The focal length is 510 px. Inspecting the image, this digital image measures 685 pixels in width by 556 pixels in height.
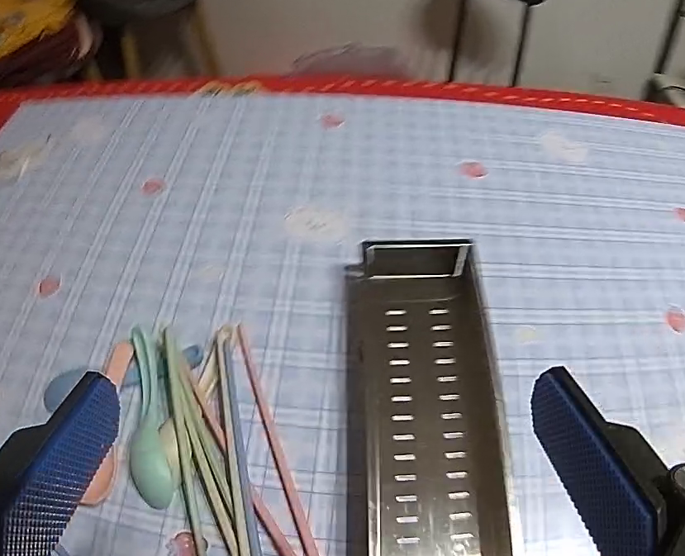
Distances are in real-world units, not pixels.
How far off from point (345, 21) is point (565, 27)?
644mm

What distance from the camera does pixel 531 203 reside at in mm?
509

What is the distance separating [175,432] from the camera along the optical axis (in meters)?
0.349

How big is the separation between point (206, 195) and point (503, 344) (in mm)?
333

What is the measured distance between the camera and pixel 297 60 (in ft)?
4.557

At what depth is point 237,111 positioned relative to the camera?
0.612 metres

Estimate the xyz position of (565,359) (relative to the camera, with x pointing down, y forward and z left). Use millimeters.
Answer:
(72, 399, -189)

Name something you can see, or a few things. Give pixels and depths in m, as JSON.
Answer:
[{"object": "utensils", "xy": [201, 447], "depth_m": 0.345}, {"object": "counter", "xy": [573, 240], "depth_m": 0.478}, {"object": "steel tray", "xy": [428, 422], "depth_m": 0.371}]

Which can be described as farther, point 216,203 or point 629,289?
point 216,203

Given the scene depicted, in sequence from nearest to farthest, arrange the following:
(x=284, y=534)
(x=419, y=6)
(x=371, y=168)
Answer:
(x=284, y=534)
(x=371, y=168)
(x=419, y=6)

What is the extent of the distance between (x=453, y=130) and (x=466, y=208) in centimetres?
13.4

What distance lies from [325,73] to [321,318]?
1.140m

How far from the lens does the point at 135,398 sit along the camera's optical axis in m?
0.382

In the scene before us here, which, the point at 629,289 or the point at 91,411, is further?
the point at 629,289

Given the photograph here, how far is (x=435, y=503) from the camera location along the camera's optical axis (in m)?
0.332

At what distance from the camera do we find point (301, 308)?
437 mm

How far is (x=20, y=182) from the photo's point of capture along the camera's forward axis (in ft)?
1.772

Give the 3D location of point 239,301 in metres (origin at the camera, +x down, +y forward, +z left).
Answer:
(0.022, 0.441, 0.090)
